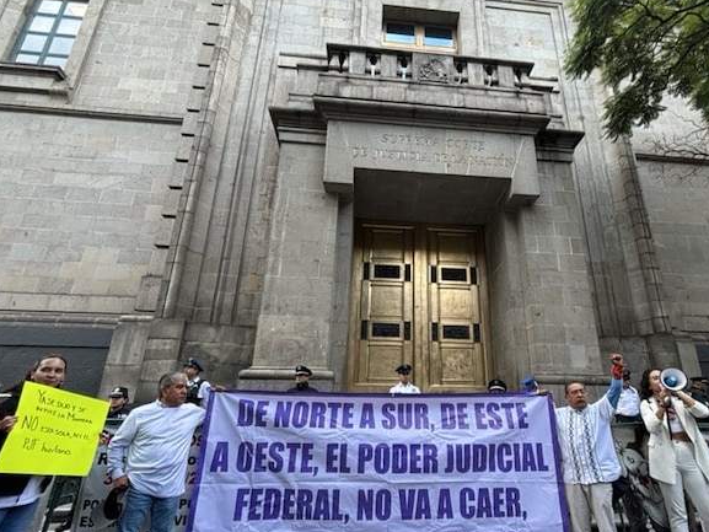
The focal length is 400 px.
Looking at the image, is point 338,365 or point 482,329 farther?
point 482,329

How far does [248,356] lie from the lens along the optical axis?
8.01 meters

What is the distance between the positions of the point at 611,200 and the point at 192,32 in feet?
40.7

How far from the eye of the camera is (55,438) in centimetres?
353

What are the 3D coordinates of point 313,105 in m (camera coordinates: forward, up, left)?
(8.58, 3.20, 0.73)

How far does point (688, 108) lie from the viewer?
1120 centimetres

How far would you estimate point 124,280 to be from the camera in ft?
31.4

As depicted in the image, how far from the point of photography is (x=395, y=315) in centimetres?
884

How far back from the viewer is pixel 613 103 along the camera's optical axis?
862 cm

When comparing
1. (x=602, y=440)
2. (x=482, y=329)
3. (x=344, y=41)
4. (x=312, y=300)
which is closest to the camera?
(x=602, y=440)

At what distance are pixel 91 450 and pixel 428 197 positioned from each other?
7010 mm

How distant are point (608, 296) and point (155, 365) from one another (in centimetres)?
960

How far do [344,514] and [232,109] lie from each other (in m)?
9.66

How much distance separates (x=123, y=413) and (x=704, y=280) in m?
13.0

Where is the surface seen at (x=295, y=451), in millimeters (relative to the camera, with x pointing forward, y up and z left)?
(4075, -1892, 569)

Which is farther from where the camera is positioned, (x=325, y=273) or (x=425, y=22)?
(x=425, y=22)

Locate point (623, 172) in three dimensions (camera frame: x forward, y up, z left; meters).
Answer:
(10.06, 2.47, -7.18)

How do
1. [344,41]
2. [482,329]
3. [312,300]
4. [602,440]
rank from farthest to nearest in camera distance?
[344,41], [482,329], [312,300], [602,440]

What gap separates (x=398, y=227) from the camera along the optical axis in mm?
9721

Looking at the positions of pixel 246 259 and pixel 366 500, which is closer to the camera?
pixel 366 500

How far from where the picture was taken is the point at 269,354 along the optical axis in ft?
22.4

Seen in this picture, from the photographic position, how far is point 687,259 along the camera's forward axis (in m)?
9.52

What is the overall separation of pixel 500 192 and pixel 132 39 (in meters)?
10.9
